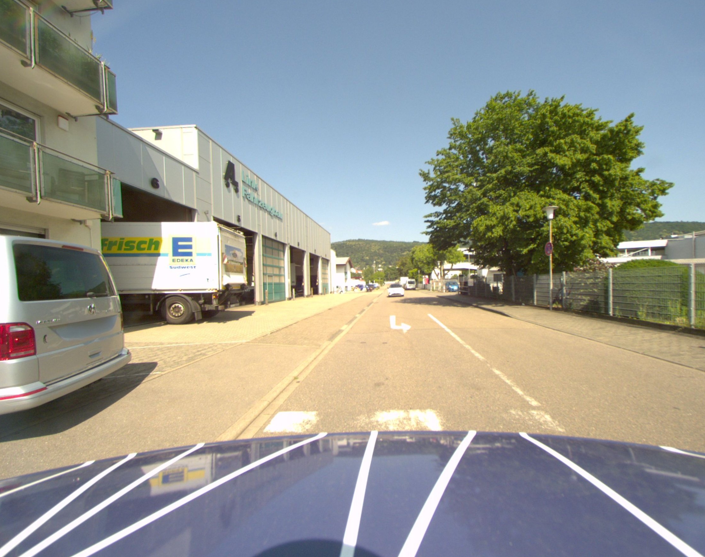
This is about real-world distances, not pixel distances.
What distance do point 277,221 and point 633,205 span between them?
21524 mm

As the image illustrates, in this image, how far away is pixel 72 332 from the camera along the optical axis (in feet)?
11.0

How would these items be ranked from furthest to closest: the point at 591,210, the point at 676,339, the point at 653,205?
the point at 653,205 → the point at 591,210 → the point at 676,339

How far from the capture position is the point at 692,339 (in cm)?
608

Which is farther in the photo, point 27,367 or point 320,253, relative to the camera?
point 320,253

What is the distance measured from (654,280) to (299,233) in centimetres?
2470

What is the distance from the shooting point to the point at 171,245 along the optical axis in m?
10.6

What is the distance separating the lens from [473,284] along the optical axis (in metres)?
24.6

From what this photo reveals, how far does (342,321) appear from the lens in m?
12.8

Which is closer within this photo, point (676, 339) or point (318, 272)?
point (676, 339)

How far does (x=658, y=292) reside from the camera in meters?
7.74

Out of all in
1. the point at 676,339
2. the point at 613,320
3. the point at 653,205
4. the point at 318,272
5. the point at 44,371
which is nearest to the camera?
the point at 44,371

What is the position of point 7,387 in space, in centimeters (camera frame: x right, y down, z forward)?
(-293, 93, 269)

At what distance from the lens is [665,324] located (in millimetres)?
7704

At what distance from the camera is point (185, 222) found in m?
13.7

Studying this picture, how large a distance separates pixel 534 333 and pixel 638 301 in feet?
10.1

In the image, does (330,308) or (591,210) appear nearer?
(591,210)

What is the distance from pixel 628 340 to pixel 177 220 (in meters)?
16.9

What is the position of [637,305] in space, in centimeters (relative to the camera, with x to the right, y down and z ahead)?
(864, 82, 808)

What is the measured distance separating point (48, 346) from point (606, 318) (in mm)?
13453

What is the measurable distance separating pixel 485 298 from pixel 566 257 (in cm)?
864

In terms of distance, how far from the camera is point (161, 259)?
10.6 meters

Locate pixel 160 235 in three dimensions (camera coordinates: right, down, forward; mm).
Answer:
(-6530, -1454, 10572)
